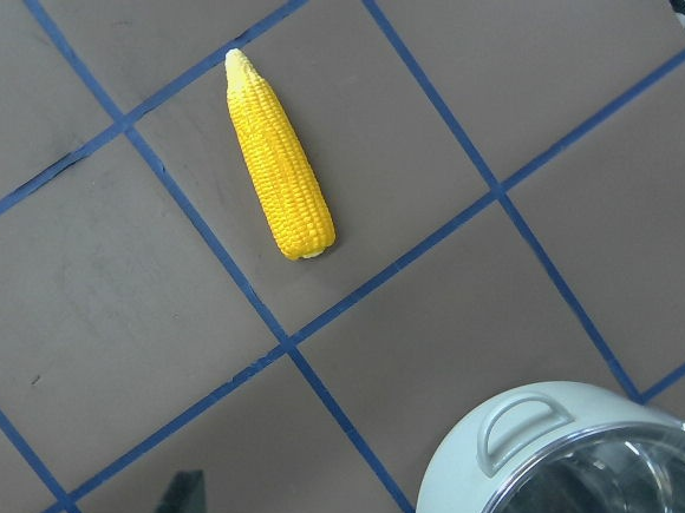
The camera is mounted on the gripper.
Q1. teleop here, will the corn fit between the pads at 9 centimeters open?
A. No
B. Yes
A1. B

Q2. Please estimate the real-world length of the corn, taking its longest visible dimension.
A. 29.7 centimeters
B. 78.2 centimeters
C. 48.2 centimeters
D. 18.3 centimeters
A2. D

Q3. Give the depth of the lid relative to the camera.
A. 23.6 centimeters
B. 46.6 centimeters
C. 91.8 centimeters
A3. B

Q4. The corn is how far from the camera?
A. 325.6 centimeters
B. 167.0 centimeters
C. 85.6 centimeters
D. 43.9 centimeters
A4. D

